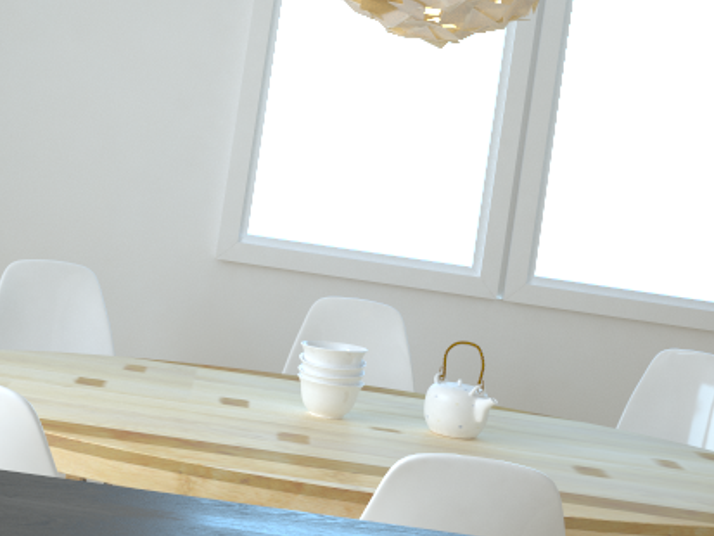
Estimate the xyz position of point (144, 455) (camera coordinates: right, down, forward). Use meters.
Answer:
(-0.39, 0.34, 2.87)

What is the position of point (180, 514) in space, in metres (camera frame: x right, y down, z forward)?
(-0.18, 0.25, 1.60)

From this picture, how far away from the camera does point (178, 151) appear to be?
197 inches

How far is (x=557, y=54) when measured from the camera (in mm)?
5002

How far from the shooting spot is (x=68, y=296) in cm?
424

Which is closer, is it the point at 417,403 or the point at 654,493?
the point at 654,493

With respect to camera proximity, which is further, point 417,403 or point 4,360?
point 417,403

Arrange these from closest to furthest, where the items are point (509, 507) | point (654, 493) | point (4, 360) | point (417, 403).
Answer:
point (509, 507)
point (654, 493)
point (4, 360)
point (417, 403)

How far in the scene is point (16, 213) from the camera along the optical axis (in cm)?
500

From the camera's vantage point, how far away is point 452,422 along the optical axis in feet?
11.3

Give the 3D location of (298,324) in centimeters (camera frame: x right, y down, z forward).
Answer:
(-19, 18, 509)

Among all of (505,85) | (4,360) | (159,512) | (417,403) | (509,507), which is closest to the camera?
(159,512)

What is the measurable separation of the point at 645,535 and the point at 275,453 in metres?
0.71

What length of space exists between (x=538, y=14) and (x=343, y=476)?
99.1 inches

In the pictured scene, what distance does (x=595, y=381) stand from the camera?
5.16 m

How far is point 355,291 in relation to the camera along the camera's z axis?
16.7 feet

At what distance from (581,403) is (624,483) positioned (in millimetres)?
1893

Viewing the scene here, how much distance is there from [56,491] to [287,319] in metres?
3.47

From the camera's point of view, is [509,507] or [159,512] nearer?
[159,512]

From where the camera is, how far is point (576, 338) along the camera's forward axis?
5.14 m

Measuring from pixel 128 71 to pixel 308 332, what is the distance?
1183 millimetres

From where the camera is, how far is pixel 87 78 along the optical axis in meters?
4.97

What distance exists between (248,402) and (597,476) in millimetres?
798
